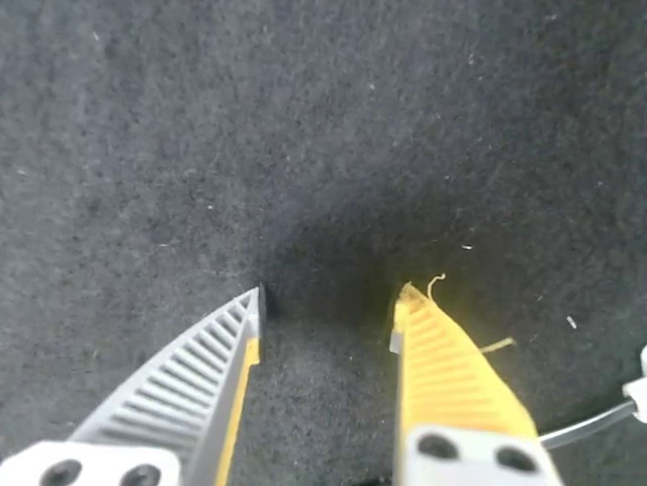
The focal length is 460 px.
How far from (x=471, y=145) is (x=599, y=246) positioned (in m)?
0.05

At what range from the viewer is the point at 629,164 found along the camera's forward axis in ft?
0.37

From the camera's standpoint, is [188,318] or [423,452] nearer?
[423,452]

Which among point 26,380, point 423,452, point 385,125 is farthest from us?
point 26,380

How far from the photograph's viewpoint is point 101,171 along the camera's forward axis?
107 mm

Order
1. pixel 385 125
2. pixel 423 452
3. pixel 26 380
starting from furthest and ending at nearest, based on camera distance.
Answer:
pixel 26 380 > pixel 385 125 > pixel 423 452

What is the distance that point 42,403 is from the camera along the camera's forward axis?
0.13 metres

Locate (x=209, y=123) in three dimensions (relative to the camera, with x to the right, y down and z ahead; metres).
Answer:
(-0.023, -0.025, 0.104)

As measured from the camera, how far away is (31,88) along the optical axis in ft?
0.33

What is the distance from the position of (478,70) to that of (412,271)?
0.05 metres

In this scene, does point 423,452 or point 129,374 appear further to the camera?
point 129,374

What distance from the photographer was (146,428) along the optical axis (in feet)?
0.26

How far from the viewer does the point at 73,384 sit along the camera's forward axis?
0.13 meters

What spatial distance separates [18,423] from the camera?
13.4 cm

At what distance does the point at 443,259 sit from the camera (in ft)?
0.39

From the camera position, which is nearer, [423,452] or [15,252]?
[423,452]

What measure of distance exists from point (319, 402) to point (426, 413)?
61 mm

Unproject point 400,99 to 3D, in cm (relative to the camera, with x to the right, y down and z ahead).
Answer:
(2.0, -3.1, 10.4)

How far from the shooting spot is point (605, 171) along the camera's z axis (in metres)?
0.11

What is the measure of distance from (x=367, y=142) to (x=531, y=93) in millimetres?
38

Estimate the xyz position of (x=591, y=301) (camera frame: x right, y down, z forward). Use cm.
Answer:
(7.7, 1.8, 12.6)

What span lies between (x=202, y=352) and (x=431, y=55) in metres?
0.08
